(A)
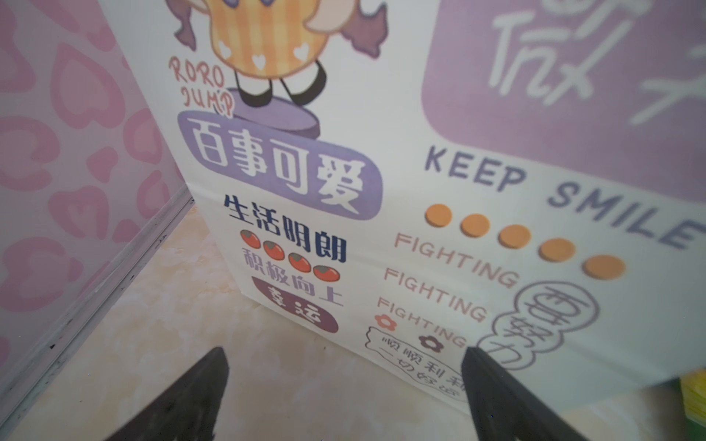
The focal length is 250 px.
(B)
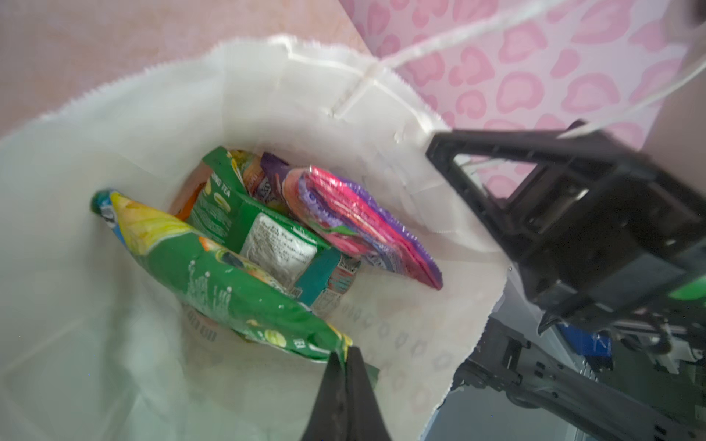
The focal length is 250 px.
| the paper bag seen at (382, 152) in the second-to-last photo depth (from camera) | 0.076m |
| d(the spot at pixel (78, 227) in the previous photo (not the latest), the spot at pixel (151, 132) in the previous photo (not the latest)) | 0.142m |
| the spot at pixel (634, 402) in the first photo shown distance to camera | 0.168m |
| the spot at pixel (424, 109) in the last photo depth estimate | 0.136m |
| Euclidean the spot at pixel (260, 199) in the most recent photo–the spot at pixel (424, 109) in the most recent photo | 0.161m |
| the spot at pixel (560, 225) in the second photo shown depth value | 0.123m |
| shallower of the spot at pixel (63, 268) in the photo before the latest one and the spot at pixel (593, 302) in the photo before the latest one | the spot at pixel (593, 302) in the photo before the latest one |
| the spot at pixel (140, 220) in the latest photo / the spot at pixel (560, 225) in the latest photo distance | 0.207m |
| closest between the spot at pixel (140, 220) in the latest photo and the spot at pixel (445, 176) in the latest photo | the spot at pixel (140, 220) in the latest photo |
